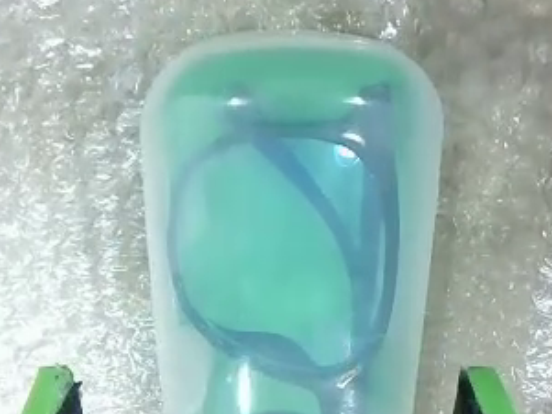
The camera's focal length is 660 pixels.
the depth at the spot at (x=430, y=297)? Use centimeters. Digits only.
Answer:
16.9
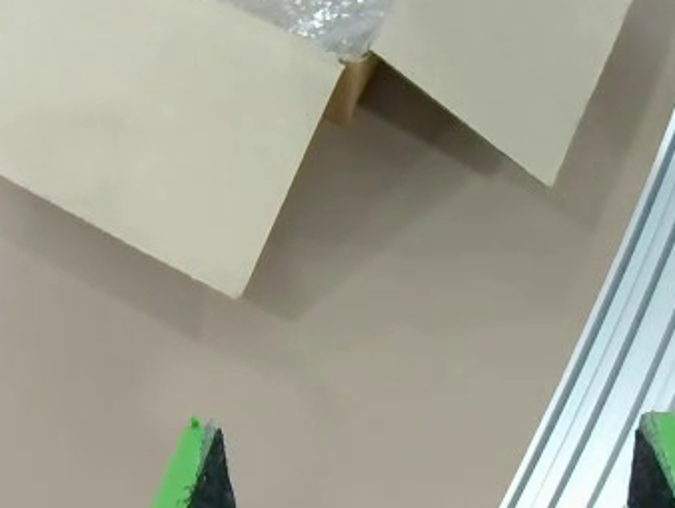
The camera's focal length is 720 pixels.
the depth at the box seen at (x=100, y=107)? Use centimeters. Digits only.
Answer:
33.5
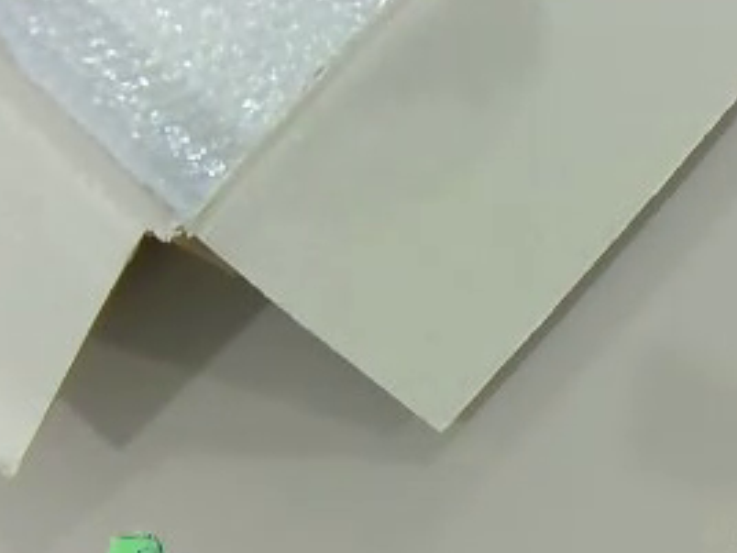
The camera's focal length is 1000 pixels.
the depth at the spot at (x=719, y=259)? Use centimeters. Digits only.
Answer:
38.5
